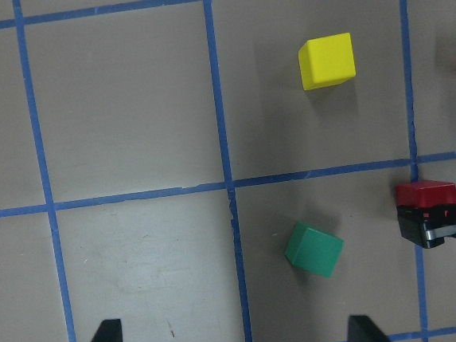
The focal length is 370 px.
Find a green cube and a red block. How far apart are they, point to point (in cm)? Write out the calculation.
Green cube: pixel (313, 250), depth ≈ 45.1 cm
Red block: pixel (425, 193), depth ≈ 43.2 cm
Difference in the image plane ≈ 14.4 cm
Depth difference = 45.1 - 43.2 = 1.9 cm
Distance = sqrt(difference in the image plane^2 + depth difference^2) = sqrt(14.4^2 + 1.9^2) = 14.5 cm
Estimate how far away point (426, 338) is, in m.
0.505
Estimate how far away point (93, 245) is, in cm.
49.6
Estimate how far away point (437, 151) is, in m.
0.479
